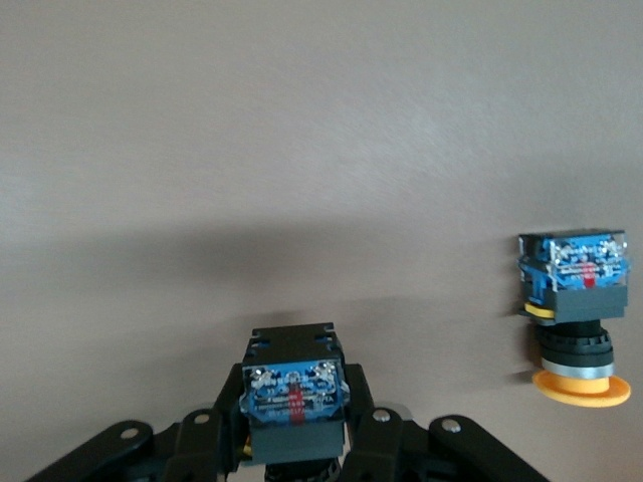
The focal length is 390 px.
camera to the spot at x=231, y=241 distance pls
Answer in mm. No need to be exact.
191 millimeters
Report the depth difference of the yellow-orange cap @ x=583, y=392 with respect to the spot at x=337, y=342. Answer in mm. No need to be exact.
28 millimeters
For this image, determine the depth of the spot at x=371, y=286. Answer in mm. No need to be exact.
194 millimeters
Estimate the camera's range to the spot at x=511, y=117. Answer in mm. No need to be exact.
186 millimeters
